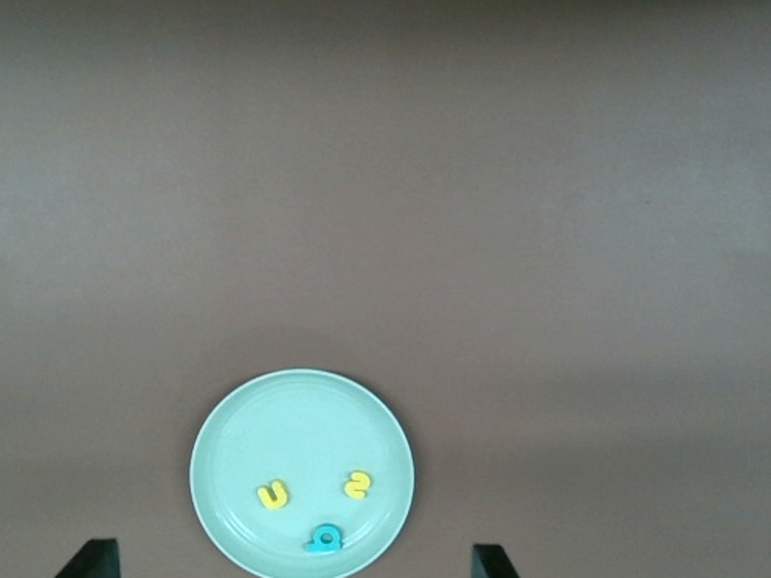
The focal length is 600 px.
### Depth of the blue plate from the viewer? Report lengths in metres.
0.549 m

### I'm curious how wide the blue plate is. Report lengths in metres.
0.196 m

